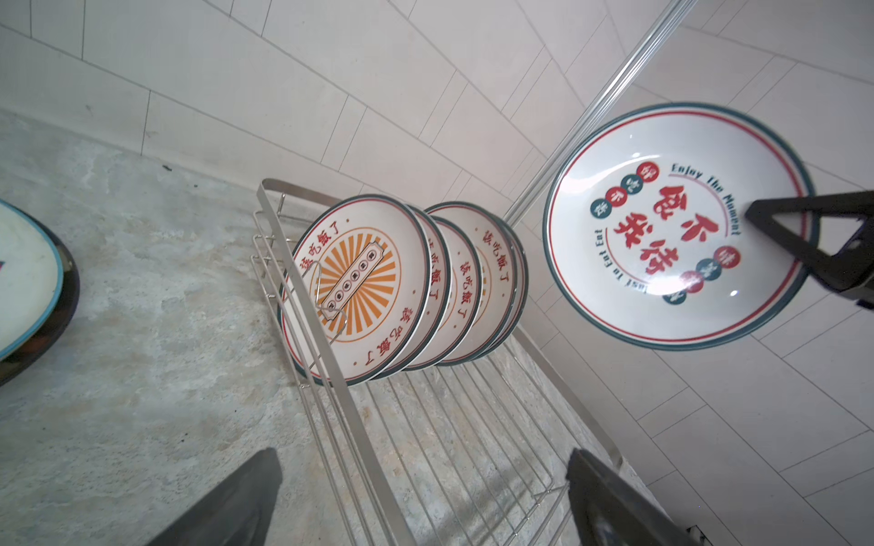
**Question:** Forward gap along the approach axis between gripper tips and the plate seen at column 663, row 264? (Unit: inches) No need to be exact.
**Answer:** 7 inches

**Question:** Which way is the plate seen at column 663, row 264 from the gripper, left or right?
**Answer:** right

